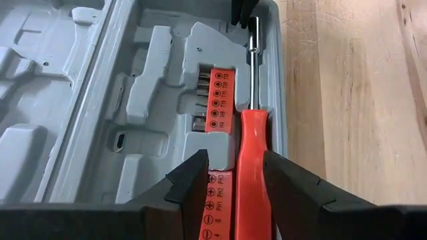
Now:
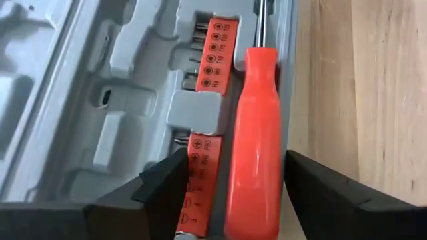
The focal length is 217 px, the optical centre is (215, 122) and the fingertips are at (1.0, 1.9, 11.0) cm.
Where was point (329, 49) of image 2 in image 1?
[302, 114]
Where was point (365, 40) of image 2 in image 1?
[332, 107]
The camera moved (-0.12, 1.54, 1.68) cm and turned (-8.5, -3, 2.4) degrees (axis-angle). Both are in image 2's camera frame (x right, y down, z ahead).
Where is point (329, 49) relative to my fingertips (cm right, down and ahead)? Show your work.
Match in image 1: (302, 114)
Lens distortion: small
With the camera's turn undone = (302, 114) rotated by (8.5, 3, -2.4) degrees = (316, 77)
Disparity in y = 77 - 49 = 28 px
Pixels from centre = 77 - 122 = -45 px
Depth = (focal length * move down - pixels from centre * move ahead) / disparity = (217 * 1.54 - (-45) * 1.68) / 28 = (334.18 - (-75.6)) / 28 = 409.78 / 28 = 14.6 cm
Right of the camera = (x - centre x) * depth / focal length = (329 - 215) * 14.6 / 217 = 7.7 cm
Down from the camera = (y - centre y) * depth / focal length = (49 - 122) * 14.6 / 217 = -4.9 cm
Offset = (right, down, depth) - fingertips = (7.7, -4.9, 14.6) - (1.0, 1.9, 11.0) = (6.7, -6.8, 3.6) cm
If I closed now, would that point be between the fingertips? no
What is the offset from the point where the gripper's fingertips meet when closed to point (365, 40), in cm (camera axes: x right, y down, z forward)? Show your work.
Match in image 1: (332, 107)
Lens distortion: small
With the camera's turn undone = (332, 107) rotated by (8.5, 3, -2.4) degrees = (349, 68)
Disparity in y = 68 - 40 = 28 px
Pixels from centre = 68 - 122 = -54 px
Depth = (focal length * move down - pixels from centre * move ahead) / disparity = (217 * 1.54 - (-54) * 1.68) / 28 = (334.18 - (-90.72)) / 28 = 424.9 / 28 = 15.2 cm
Right of the camera ~ 10.7 cm
Down from the camera ~ -5.8 cm
Offset = (right, down, depth) - fingertips = (10.7, -5.8, 15.2) - (1.0, 1.9, 11.0) = (9.7, -7.7, 4.2) cm
If I closed now, would that point be between the fingertips? no
